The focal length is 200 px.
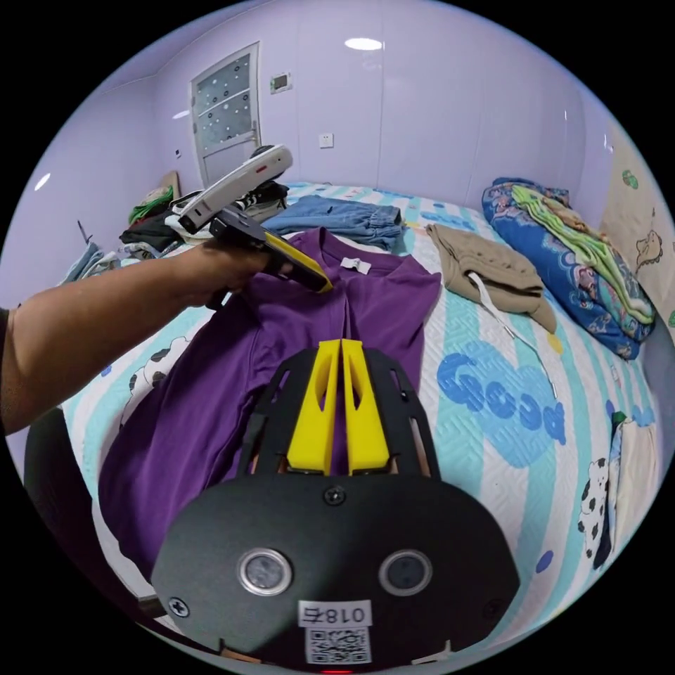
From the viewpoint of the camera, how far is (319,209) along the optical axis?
1.415ft

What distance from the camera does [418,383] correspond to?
21.4 cm

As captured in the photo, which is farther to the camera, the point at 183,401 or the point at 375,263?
the point at 375,263

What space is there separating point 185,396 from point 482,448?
345 mm

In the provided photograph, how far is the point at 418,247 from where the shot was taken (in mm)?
441

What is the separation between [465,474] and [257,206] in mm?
744

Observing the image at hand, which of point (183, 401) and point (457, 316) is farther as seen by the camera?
point (457, 316)

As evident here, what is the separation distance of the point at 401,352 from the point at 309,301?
0.14m

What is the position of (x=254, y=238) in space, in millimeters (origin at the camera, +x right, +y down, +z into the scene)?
(-81, -104, 167)

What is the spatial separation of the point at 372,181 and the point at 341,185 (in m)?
0.23

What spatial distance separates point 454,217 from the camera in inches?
28.41

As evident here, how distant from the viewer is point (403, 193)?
1.00 m

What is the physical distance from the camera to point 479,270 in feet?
1.00

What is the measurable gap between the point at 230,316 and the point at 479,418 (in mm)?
348

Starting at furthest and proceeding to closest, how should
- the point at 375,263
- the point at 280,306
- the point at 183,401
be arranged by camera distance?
the point at 375,263 → the point at 280,306 → the point at 183,401

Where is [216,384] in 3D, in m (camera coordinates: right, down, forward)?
(-0.138, 0.047, 0.199)

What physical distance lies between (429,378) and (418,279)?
0.18 metres

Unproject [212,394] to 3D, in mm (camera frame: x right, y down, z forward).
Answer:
(-140, 56, 192)

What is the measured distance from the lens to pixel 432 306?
30.7cm

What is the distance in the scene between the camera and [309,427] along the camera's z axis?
0.227ft

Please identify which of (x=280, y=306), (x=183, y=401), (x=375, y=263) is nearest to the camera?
(x=183, y=401)

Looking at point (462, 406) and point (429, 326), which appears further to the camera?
point (429, 326)

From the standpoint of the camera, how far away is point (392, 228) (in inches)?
14.87
